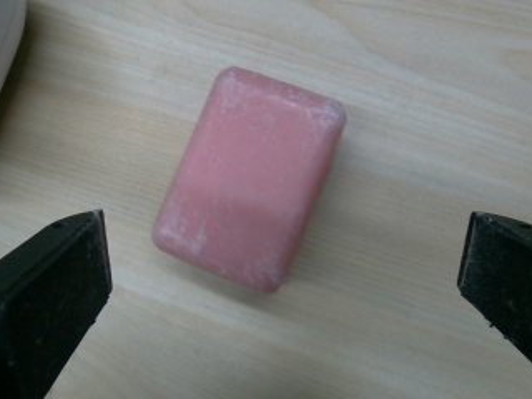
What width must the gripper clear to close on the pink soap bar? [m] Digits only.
0.051
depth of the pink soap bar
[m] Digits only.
0.131
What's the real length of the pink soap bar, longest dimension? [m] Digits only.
0.074
